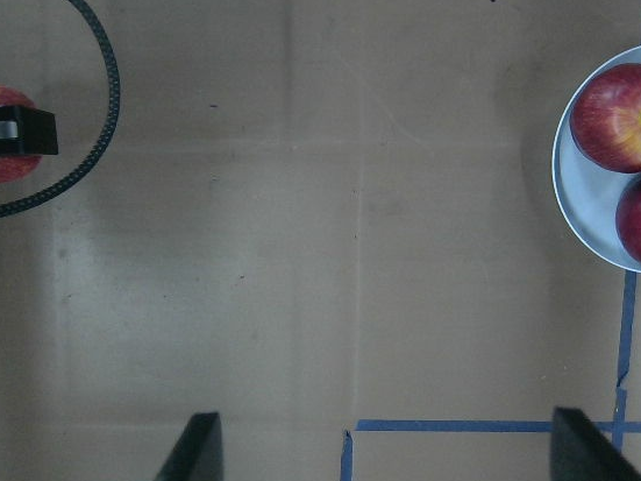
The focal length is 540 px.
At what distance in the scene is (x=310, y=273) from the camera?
453 mm

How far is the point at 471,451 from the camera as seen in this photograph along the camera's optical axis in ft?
1.540

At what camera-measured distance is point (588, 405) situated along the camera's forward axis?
461 millimetres

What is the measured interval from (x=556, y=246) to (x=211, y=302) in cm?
29.3

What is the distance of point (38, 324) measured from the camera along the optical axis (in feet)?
1.526

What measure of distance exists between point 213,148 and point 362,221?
0.135 metres

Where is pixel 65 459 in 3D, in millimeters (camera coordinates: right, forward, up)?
(-221, 481, -190)

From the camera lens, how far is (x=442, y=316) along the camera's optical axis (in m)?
0.455

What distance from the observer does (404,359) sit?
461 millimetres

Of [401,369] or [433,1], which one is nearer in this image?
[433,1]

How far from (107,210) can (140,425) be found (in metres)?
0.187

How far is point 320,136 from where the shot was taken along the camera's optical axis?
0.438 meters

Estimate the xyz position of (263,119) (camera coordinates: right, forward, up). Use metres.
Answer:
(-0.046, 0.438, 0.098)

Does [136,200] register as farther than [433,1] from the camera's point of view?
Yes

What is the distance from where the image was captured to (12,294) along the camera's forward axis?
1.516 ft

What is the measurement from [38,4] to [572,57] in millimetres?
427

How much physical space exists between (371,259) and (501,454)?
20.8 centimetres

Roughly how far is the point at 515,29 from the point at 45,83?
379 mm

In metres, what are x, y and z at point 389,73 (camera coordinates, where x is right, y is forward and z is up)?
(0.055, 0.430, 0.134)

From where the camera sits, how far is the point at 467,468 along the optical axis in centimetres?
47.2

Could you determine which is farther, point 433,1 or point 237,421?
point 237,421
